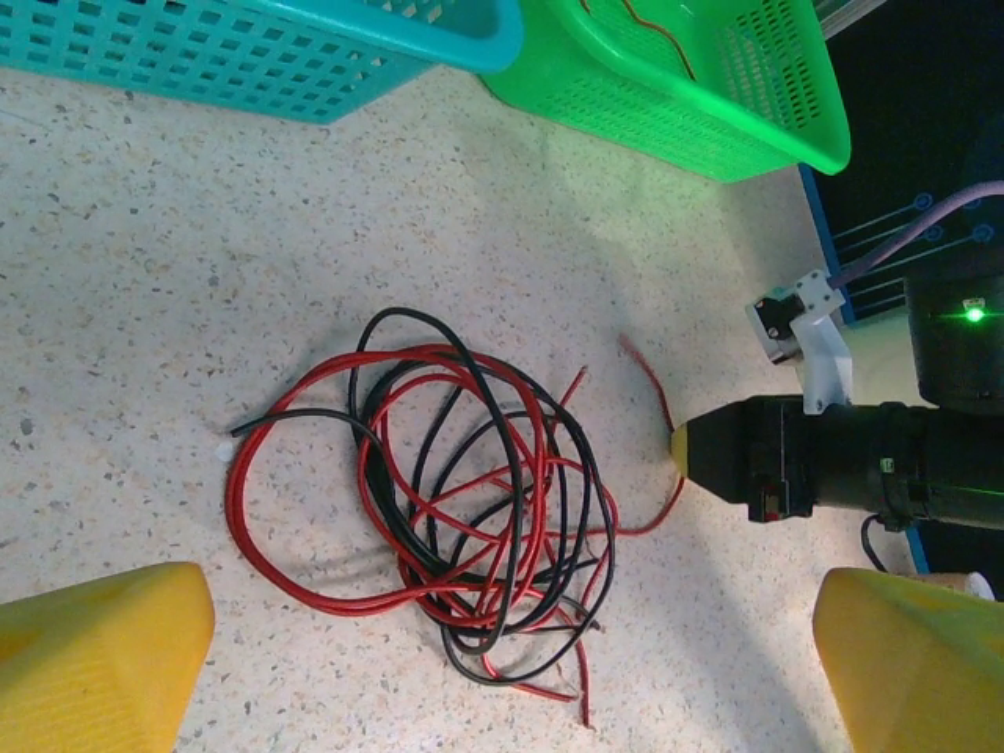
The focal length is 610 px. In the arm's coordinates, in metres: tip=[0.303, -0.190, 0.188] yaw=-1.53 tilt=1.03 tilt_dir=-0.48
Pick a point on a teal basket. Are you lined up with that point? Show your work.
Teal basket: at (284, 58)
Going straight down, the gripper lands at: (204, 603)
Offset right in the picture ≈ -0.021 m, ignoring height (the point only appears right of the landing spot because of the viewpoint)
Offset up in the picture ≈ 0.196 m
Picture right, in the arm's axes = (cos(yaw), sin(yaw)) = (cos(-1.53), sin(-1.53)) = (0.041, -0.999)
Picture up, in the arm's axes = (-sin(yaw), cos(yaw)) = (0.999, 0.041)
Move = offset right × picture right + offset up × picture up = -0.021 × (0.041, -0.999) + 0.196 × (0.999, 0.041) = (0.195, 0.029) m
Goal = tip + move = (0.303, -0.190) + (0.195, 0.029) = (0.498, -0.161) m
Distance to move = √(0.195² + 0.029²) = 0.197 m
Lined up (within 0.02 m)? 0.197 ≥ 0.02, so no
